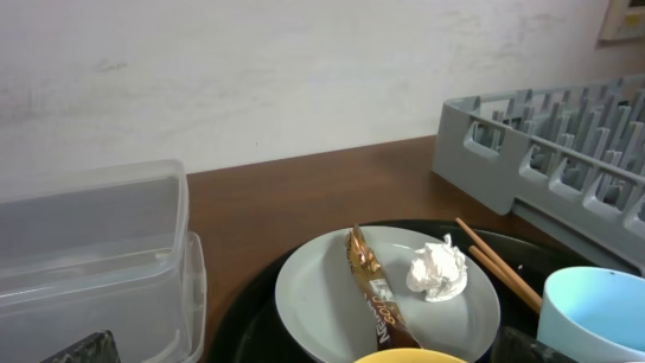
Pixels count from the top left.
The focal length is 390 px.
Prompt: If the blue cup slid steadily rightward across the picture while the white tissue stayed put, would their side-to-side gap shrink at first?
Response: No.

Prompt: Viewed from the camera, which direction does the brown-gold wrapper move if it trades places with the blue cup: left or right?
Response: Right.

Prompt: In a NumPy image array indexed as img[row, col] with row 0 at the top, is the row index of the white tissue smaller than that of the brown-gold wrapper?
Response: Yes.

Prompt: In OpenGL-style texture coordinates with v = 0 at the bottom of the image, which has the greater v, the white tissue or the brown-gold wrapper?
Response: The white tissue.

